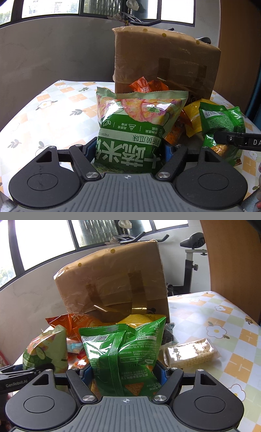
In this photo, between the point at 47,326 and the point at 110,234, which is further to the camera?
the point at 110,234

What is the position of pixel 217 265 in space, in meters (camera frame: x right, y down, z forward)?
(0.455, -0.334, 0.400)

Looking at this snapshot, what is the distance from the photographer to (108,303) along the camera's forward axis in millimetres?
309

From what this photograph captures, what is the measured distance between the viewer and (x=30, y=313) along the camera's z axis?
0.976m

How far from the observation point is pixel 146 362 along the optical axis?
4.14 inches

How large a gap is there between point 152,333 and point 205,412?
8.4 cm

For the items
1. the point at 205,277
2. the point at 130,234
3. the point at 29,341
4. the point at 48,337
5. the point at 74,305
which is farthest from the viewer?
the point at 130,234

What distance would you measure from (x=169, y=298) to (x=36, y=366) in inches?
21.03

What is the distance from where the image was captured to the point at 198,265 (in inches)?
36.35

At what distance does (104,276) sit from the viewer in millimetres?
267

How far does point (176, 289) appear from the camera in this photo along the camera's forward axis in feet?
3.351

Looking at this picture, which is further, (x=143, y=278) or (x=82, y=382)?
(x=143, y=278)

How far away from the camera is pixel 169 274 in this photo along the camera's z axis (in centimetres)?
125.5

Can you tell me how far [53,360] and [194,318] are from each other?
0.367m

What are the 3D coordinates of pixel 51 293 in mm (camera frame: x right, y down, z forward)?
(-770, -422, 1060)

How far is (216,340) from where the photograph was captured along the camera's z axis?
226 mm

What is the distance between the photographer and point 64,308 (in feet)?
3.923

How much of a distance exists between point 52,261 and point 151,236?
3.826 ft

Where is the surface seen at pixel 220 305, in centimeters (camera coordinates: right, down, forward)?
(35.3, -10.5, 34.4)

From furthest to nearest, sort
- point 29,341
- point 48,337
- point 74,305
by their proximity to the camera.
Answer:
point 29,341 > point 74,305 > point 48,337

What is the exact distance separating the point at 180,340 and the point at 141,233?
92.8cm

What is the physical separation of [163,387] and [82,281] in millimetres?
307

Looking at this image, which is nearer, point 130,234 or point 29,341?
point 29,341
